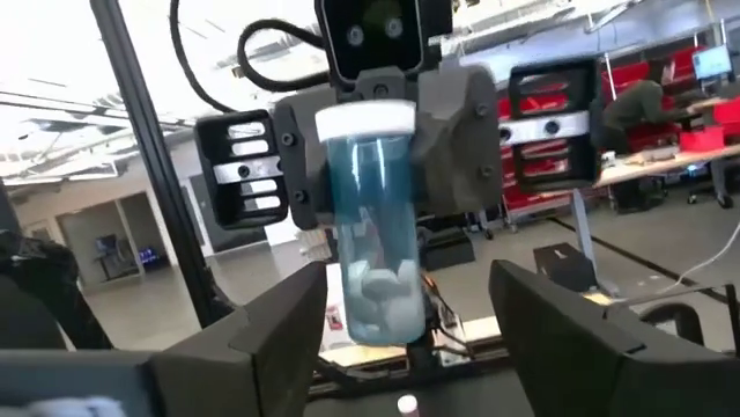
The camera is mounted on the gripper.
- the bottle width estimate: 23 millimetres
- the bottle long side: 70 millimetres
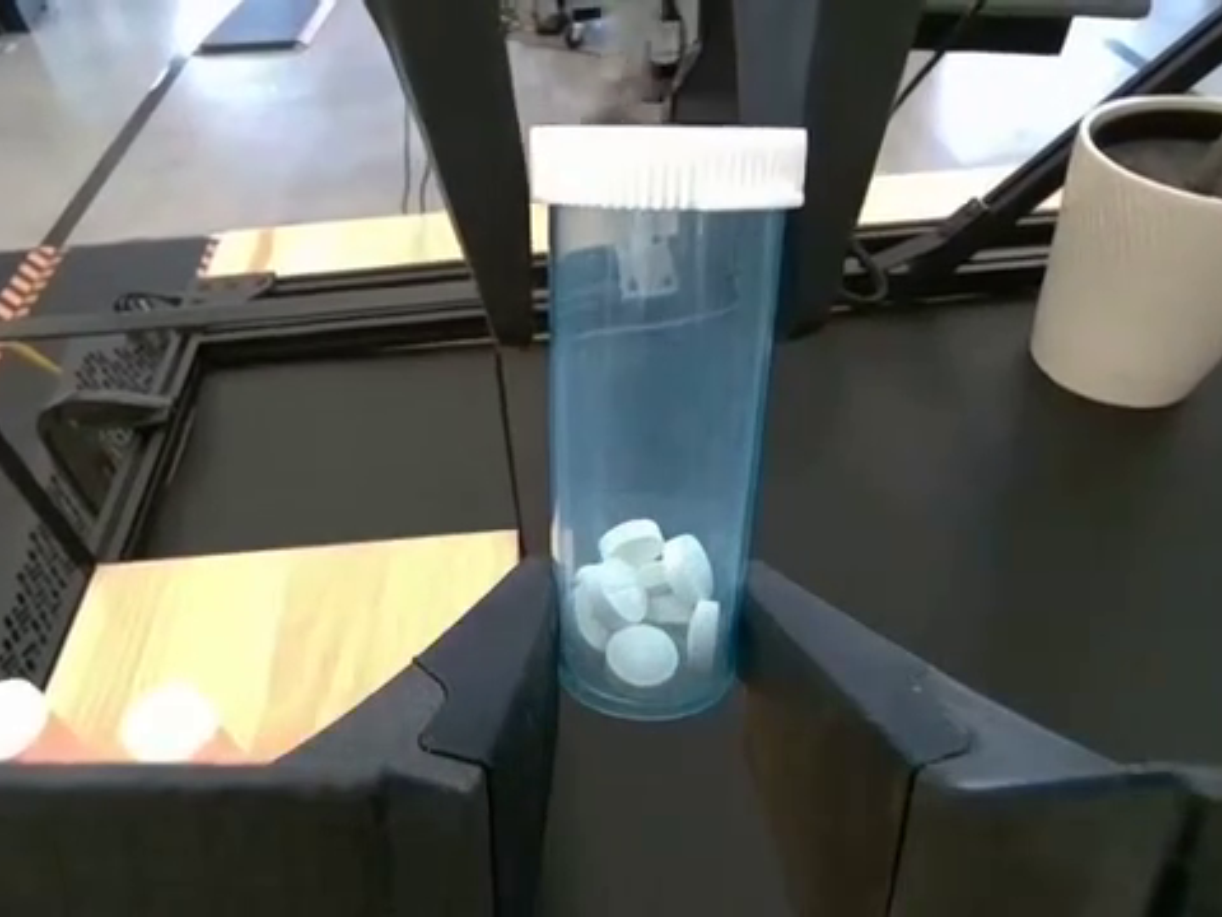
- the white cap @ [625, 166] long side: 27 millimetres
